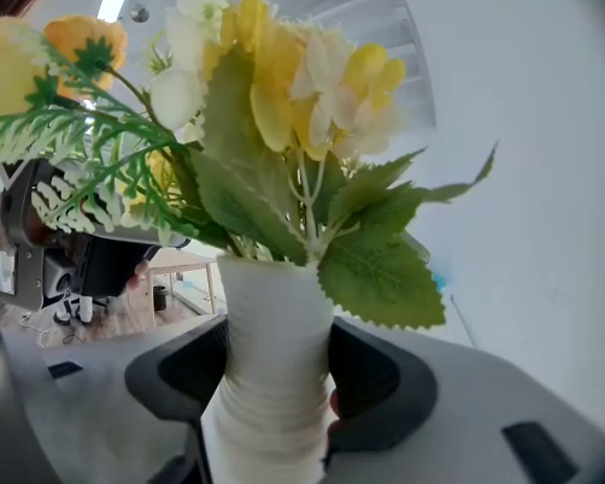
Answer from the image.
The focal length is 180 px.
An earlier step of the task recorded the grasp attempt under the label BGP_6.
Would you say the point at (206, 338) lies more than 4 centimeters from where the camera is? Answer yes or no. yes
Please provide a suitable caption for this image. A gripper holding a white vase of artificial-looking flowers indoors.
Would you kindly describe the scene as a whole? A black-jawed gripper holds a white, ridged vase containing yellow, orange and pale flowers with green foliage. Behind it is an indoor room with a plain pale wall on the right, and a wooden table and dark mechanical equipment on the left. The view is curved, as through a wide-angle lens.
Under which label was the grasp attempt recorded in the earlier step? BGP_6
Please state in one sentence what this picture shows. The picture shows a white vase of yellow and white flowers with green leaves held between the dark jaws of a gripper.
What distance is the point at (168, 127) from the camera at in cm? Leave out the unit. 5.2
